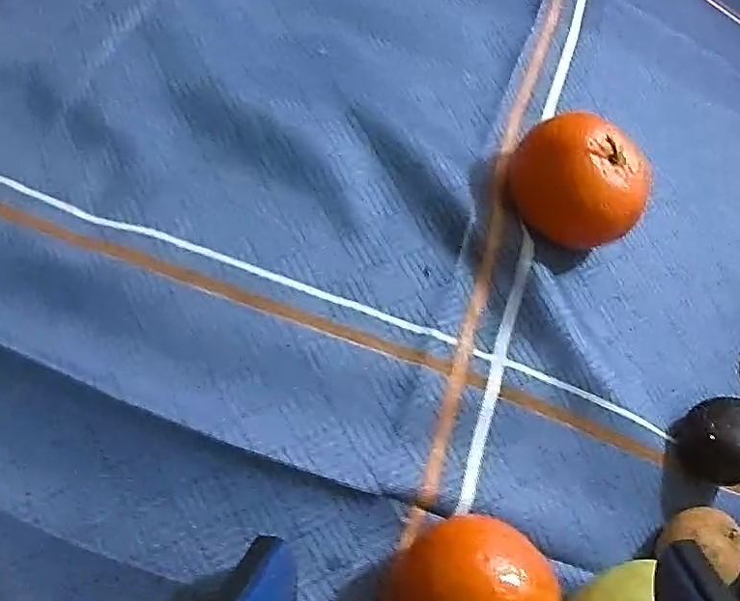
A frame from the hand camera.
1. How far off is the surface at (x=468, y=344) from the surface at (x=596, y=573)?
Approximately 7.2 cm.
2. what depth is the surface at (x=100, y=329) at
Approximately 13.4 cm.
3. Let me know the depth of the surface at (x=498, y=235).
Approximately 16.1 cm.
4. depth of the surface at (x=596, y=573)
Approximately 13.8 cm.
5. distance from camera to the surface at (x=10, y=170)?
Approximately 14.2 cm.
6. Need depth of the surface at (x=217, y=54) from the camera.
Approximately 16.5 cm.
7. Quick check: how far is the surface at (x=217, y=54) from the surface at (x=10, y=170)?
Approximately 6.9 cm.
